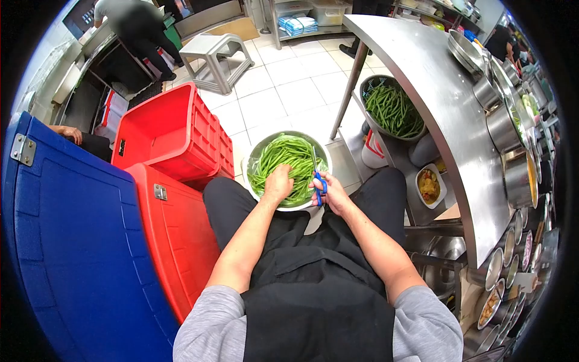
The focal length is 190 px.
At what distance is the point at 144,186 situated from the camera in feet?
1.438

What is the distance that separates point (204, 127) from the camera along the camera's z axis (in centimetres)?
74.6

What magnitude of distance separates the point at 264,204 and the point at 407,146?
1.890ft

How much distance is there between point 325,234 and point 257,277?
0.846 feet

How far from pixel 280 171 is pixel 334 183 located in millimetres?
170

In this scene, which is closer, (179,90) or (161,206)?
(161,206)

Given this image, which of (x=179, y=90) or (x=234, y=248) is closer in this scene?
(x=234, y=248)

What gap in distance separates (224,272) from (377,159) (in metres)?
0.769

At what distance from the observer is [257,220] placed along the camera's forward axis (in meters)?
0.486

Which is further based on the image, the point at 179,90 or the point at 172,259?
the point at 179,90

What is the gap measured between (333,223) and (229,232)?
1.037ft

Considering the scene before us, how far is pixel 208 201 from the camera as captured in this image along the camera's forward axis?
0.549 meters

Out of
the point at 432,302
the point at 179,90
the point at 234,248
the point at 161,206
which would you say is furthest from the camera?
the point at 179,90

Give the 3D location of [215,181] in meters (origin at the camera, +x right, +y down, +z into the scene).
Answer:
(-0.222, -0.011, 0.563)

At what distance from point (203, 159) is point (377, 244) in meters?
0.732

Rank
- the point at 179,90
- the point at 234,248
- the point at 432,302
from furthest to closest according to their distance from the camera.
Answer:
1. the point at 179,90
2. the point at 234,248
3. the point at 432,302

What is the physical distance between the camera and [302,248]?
45.7 cm

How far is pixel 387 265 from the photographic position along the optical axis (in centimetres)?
38.5

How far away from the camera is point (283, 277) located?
0.410 m

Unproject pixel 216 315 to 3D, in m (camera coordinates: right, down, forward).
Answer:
(-0.116, 0.220, 0.240)

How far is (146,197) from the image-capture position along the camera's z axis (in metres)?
0.434

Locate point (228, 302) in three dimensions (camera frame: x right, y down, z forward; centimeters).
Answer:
(-10.7, 22.1, 28.6)

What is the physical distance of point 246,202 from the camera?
0.549 meters
